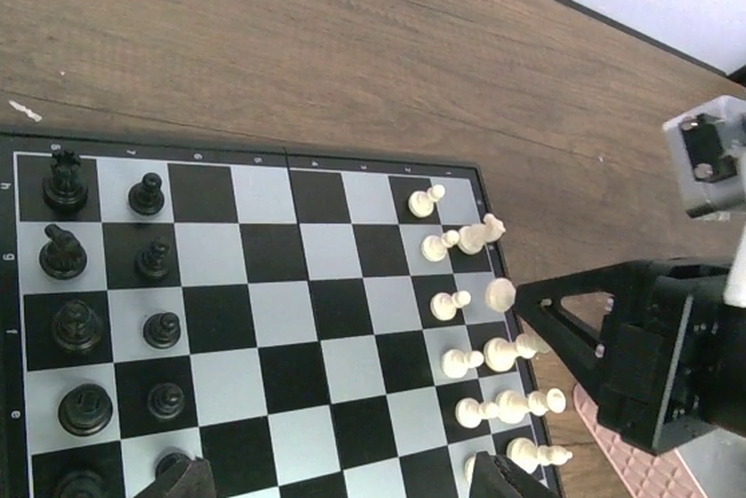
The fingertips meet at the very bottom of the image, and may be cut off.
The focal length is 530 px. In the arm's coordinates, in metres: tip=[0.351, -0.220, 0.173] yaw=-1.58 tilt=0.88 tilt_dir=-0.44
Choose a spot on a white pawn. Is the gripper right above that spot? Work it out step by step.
White pawn: pixel (423, 200)
Where the gripper would land: (187, 486)
Offset right in the image ≈ 0.121 m
Offset up in the image ≈ 0.158 m
Image right, in the arm's axes = (cos(yaw), sin(yaw)) = (cos(-1.58), sin(-1.58)) = (-0.009, -1.000)
Image up, in the arm's axes = (-sin(yaw), cos(yaw)) = (1.000, -0.009)
Move = offset right · image right + offset up · image up = 0.121 · (-0.009, -1.000) + 0.158 · (1.000, -0.009) = (0.157, -0.122) m
Goal = tip + move = (0.351, -0.220) + (0.157, -0.122) = (0.508, -0.342) m
Length of the move = √(0.157² + (-0.122)²) = 0.199 m
Lined up (within 0.02 m)? 0.199 ≥ 0.02, so no
